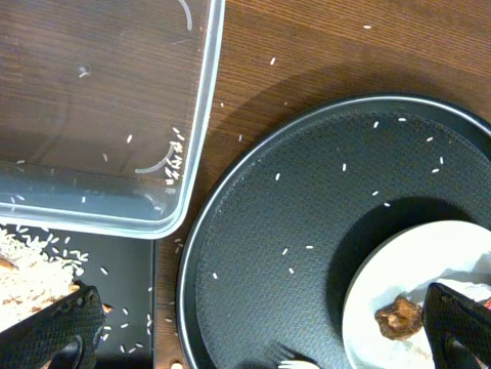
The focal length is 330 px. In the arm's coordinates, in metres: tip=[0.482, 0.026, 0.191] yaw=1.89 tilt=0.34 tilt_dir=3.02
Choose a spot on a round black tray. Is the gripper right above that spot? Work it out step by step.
Round black tray: at (337, 183)
Spot straight below the gripper: (230, 191)
Offset right in the picture ≈ 0.095 m
Offset up in the picture ≈ 0.005 m
Picture right, in the arm's axes = (cos(yaw), sin(yaw)) = (cos(1.89), sin(1.89)) = (-0.314, 0.949)
Picture up, in the arm's axes = (-sin(yaw), cos(yaw)) = (-0.949, -0.314)
Move = offset right * picture right + offset up * picture up = 0.095 * (-0.314, 0.949) + 0.005 * (-0.949, -0.314) = (-0.035, 0.089) m
New position = tip + move = (0.482, 0.026) + (-0.035, 0.089) = (0.447, 0.115) m
Length of the move = sqrt((-0.035)^2 + 0.089^2) = 0.096 m
Lined up (within 0.02 m)? 0.096 >= 0.02, so no
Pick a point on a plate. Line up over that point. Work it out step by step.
Plate: at (450, 249)
Spot straight below the gripper: (230, 191)
Offset right in the picture ≈ 0.215 m
Offset up in the picture ≈ -0.060 m
Picture right, in the arm's axes = (cos(yaw), sin(yaw)) = (cos(1.89), sin(1.89)) = (-0.314, 0.949)
Picture up, in the arm's axes = (-sin(yaw), cos(yaw)) = (-0.949, -0.314)
Move = offset right * picture right + offset up * picture up = 0.215 * (-0.314, 0.949) + (-0.060) * (-0.949, -0.314) = (-0.011, 0.223) m
New position = tip + move = (0.482, 0.026) + (-0.011, 0.223) = (0.471, 0.249) m
Length of the move = sqrt((-0.011)^2 + 0.223^2) = 0.223 m
Lined up already (within 0.02 m)? 0.223 >= 0.02, so no
